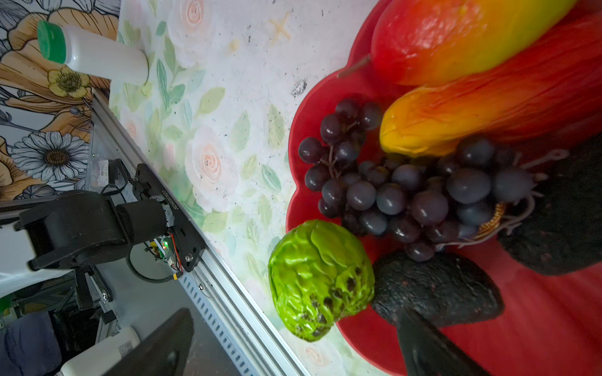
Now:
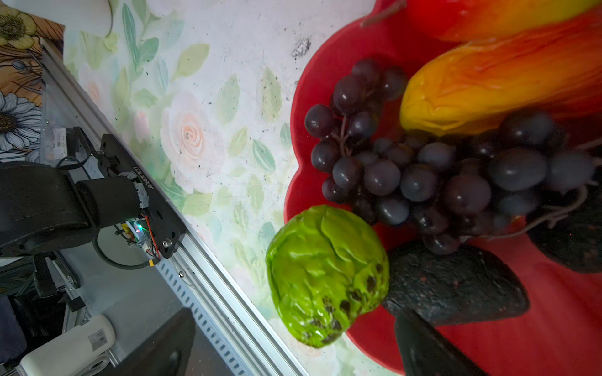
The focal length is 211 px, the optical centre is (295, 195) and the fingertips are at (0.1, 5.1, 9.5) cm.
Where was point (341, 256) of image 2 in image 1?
[325, 261]
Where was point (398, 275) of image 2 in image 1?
[384, 280]
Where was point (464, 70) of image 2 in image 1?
[422, 106]
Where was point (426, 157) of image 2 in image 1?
[398, 176]
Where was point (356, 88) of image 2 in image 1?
[337, 124]
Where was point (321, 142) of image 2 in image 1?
[313, 167]
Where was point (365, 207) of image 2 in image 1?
[352, 221]
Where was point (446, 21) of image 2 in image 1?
[399, 73]
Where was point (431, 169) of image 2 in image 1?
[400, 187]
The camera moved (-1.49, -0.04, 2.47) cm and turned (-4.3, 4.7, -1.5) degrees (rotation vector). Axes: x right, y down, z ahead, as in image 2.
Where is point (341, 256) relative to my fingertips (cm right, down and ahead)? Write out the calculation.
In image 1: (325, 261)
Lens distortion: small
With the camera's turn undone = (325, 261) rotated by (4.3, -4.7, 1.5) degrees = (306, 244)
Parallax in x = 306 - 341 = -35 px
Pixels from centre = 306 - 295 = 11 px
Depth = (focal length × move right - pixels from centre × move ahead) / parallax = (211 × (-1.49) - 11 × 2.47) / (-35) = (-314.39 - 27.17) / (-35) = -341.56 / (-35) = 9.8 cm
Right of the camera ≈ 2.1 cm
Down from the camera ≈ 2.6 cm
From the fingertips = (right, down, depth) - fingertips = (2.1, 2.6, 9.8) - (0.1, 5.1, 9.5) = (2.0, -2.5, 0.3) cm
Is that point where the fingertips would close? no
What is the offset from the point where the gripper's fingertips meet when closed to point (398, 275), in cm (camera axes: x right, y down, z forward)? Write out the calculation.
In image 1: (384, 280)
Lens distortion: small
With the camera's turn undone = (384, 280) rotated by (4.3, -4.7, 1.5) degrees = (360, 262)
Parallax in x = 360 - 398 = -38 px
Pixels from centre = 360 - 295 = 65 px
Depth = (focal length × move right - pixels from centre × move ahead) / parallax = (211 × (-1.49) - 65 × 2.47) / (-38) = (-314.39 - 160.55) / (-38) = -474.94 / (-38) = 12.5 cm
Right of the camera ≈ 6.1 cm
Down from the camera ≈ 4.4 cm
From the fingertips = (right, down, depth) - fingertips = (6.1, 4.4, 12.5) - (0.1, 5.1, 9.5) = (6.0, -0.7, 3.0) cm
Is that point where the fingertips would close? no
